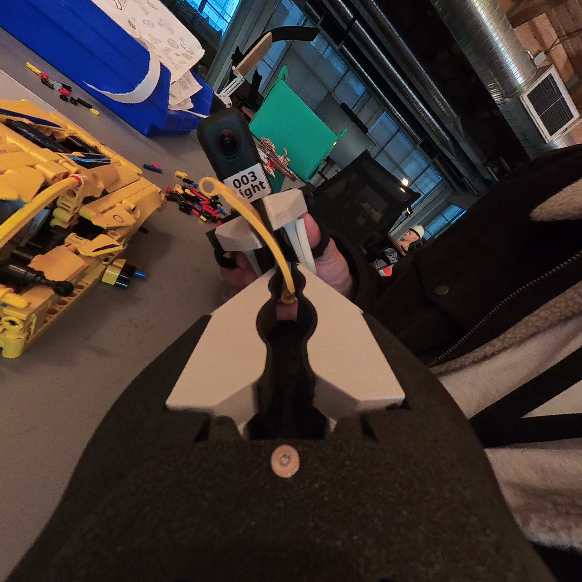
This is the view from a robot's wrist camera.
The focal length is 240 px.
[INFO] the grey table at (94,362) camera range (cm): 14
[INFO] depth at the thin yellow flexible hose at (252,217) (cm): 11
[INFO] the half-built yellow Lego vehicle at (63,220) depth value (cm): 15
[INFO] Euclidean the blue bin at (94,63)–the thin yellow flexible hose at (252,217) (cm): 44
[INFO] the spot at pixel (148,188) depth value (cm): 21
